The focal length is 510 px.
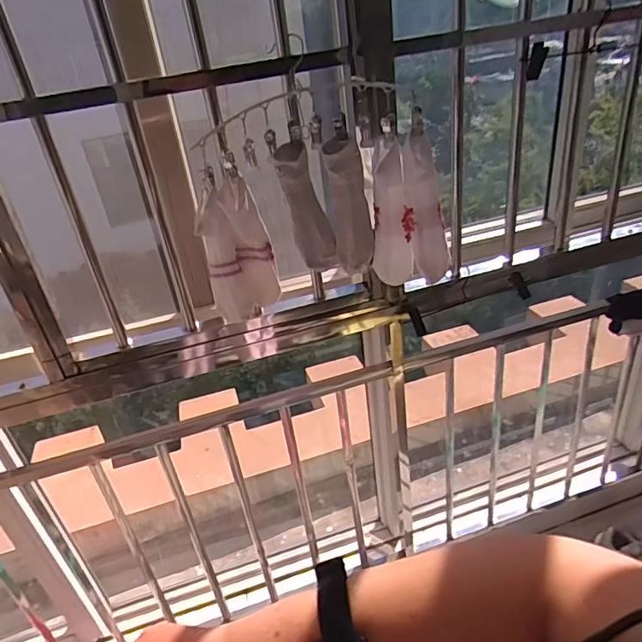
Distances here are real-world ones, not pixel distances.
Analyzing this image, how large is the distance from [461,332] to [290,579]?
4.759 feet

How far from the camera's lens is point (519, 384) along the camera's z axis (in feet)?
5.703

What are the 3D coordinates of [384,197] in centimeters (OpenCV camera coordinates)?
(10.1, -19.7, 81.0)

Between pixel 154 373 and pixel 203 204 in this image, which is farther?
pixel 154 373

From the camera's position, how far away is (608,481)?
1.535 m

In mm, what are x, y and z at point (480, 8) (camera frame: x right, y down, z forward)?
(297, -582, 944)

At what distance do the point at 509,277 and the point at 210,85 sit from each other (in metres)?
0.665

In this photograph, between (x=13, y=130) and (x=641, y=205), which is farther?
(x=641, y=205)

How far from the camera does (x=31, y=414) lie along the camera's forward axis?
1616 millimetres

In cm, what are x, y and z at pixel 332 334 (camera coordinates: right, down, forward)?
(4.9, 6.0, 220.7)

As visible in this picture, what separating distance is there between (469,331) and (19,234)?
2036mm

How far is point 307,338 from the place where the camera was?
2295mm

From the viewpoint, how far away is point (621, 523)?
151.8cm

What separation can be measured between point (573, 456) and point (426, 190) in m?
1.067

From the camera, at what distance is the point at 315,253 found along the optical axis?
86.6cm

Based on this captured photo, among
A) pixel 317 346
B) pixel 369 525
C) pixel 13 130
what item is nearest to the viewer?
pixel 13 130

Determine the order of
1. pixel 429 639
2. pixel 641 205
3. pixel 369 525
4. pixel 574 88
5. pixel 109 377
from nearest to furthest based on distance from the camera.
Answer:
pixel 429 639
pixel 574 88
pixel 641 205
pixel 369 525
pixel 109 377

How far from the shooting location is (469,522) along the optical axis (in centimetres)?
147.9

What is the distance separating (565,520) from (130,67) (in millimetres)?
1595

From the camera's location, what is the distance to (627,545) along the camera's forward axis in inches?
56.61

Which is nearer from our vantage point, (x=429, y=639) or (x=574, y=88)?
(x=429, y=639)

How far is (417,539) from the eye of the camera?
4.923ft

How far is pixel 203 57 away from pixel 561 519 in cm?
151.8
